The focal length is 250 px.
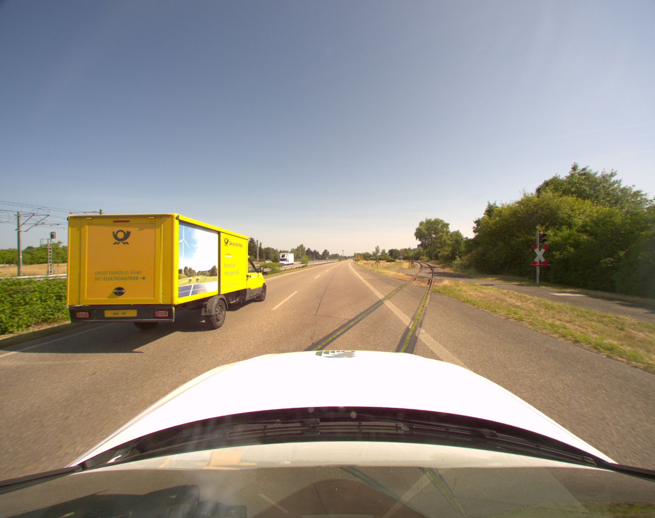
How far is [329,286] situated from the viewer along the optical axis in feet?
40.8

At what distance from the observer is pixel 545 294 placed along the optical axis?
9.47m

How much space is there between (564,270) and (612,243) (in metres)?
2.27

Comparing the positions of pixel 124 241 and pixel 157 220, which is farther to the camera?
pixel 157 220

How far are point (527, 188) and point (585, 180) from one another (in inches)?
451

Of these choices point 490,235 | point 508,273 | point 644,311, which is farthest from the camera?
point 490,235

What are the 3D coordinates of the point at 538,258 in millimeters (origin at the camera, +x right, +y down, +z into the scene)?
(11067, 30, 13154)

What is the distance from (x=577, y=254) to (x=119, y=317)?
18.3 meters

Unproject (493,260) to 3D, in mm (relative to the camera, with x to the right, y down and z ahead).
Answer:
(13261, 256, 20169)

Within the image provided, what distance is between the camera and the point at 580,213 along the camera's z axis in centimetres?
1643

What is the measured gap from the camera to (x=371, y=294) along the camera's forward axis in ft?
31.6

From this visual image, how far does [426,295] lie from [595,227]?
35.1 feet

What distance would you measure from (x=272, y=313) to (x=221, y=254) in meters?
2.05

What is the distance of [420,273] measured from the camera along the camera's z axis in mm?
21212

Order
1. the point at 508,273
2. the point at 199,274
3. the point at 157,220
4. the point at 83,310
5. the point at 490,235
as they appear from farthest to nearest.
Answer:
the point at 490,235 → the point at 508,273 → the point at 199,274 → the point at 157,220 → the point at 83,310

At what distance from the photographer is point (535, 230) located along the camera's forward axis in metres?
17.1

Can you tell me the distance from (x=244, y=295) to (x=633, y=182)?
3589 centimetres

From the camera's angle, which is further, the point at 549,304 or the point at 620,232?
the point at 620,232

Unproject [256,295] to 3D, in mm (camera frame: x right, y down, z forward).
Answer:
(-2541, 1263, 8242)

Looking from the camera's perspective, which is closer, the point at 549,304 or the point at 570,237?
the point at 549,304

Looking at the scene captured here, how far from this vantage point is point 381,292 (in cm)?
1028

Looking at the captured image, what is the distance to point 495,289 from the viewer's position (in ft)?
35.2

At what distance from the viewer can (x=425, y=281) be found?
614 inches
